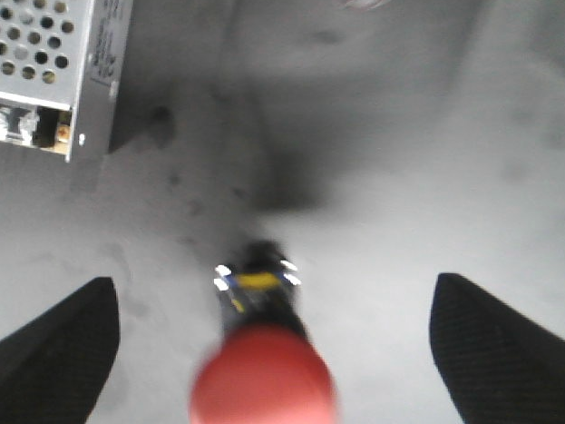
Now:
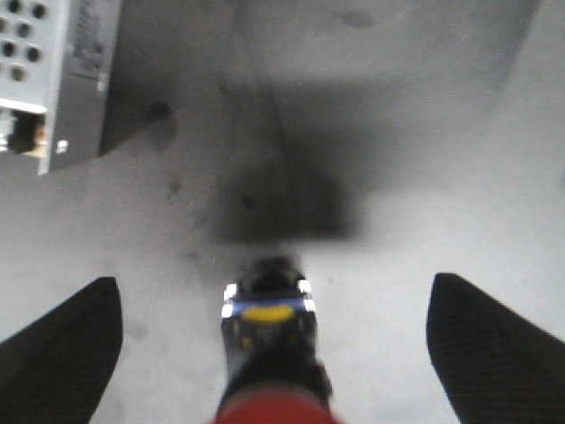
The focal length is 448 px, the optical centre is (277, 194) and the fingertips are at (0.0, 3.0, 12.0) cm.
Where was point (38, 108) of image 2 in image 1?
[63, 106]
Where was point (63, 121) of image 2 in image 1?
[83, 117]
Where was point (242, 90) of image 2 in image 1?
[232, 96]
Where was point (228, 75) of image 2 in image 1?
[220, 84]
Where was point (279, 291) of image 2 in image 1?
[267, 269]
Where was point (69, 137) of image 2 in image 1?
[87, 132]
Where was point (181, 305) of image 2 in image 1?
[180, 285]
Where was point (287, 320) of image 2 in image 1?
[275, 290]
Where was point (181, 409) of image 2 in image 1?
[179, 381]
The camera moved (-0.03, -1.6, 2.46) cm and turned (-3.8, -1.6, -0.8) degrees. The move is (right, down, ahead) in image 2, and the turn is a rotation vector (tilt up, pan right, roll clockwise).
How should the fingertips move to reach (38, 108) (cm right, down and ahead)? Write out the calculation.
In image 1: (63, 106)
Lens distortion: small
With the camera's turn undone = (63, 106) rotated by (3.8, 1.6, 0.8) degrees = (76, 73)
Shift in x = 76 − 38 = 38 px
Pixels from centre = 76 − 277 = -201 px
Depth = (focal length × move right − pixels from centre × move ahead) ÷ shift = (448 × (-0.03) − (-201) × 2.46) ÷ 38 = (-13.44 − (-494.46)) ÷ 38 = 481.02 ÷ 38 = 12.7 cm
Right of the camera = (x − centre x) × depth ÷ focal length = (38 − 277) × 12.7 ÷ 448 = -6.8 cm
Down from the camera = (y − centre y) × depth ÷ focal length = (108 − 194) × 12.7 ÷ 448 = -2.4 cm
Offset = (right, down, depth) − fingertips = (-6.8, -2.4, 12.7) − (0.0, 3.0, 12.0) = (-6.8, -5.4, 0.7) cm
Is that point where the fingertips would close? no
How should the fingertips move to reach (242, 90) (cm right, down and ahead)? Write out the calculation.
In image 1: (232, 96)
Lens distortion: small
With the camera's turn undone = (232, 96) rotated by (3.8, 1.6, 0.8) degrees = (246, 64)
Shift in y = 64 − 90 = -26 px
Pixels from centre = 64 − 194 = -130 px
Depth = (focal length × move down − pixels from centre × move ahead) ÷ shift = (448 × (-1.6) − (-130) × 2.46) ÷ (-26) = (-716.8 − (-319.8)) ÷ (-26) = -397 ÷ (-26) = 15.3 cm
Right of the camera = (x − centre x) × depth ÷ focal length = (242 − 277) × 15.3 ÷ 448 = -1.2 cm
Down from the camera = (y − centre y) × depth ÷ focal length = (90 − 194) × 15.3 ÷ 448 = -3.6 cm
Offset = (right, down, depth) − fingertips = (-1.2, -3.6, 15.3) − (0.0, 3.0, 12.0) = (-1.2, -6.6, 3.3) cm
Is that point where the fingertips would close? no
